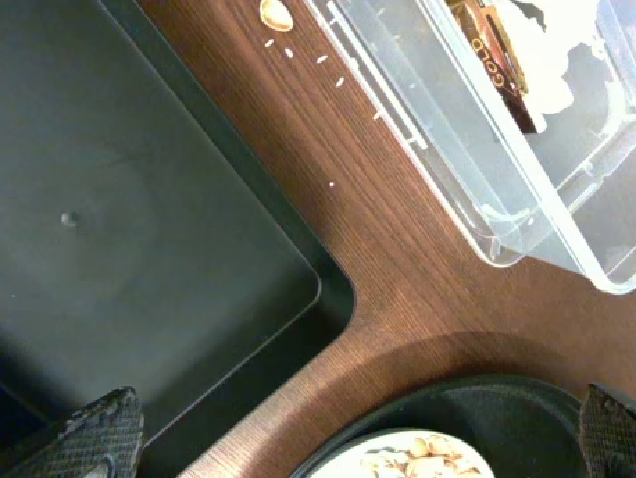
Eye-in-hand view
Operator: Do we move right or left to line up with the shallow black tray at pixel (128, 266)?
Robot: left
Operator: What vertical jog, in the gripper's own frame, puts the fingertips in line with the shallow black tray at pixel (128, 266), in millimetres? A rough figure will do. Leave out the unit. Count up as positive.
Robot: -44
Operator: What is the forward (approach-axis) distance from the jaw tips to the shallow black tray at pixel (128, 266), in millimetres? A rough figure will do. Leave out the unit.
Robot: 148
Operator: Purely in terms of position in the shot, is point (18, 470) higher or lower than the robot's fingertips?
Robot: lower
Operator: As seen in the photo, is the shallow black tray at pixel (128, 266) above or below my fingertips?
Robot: above
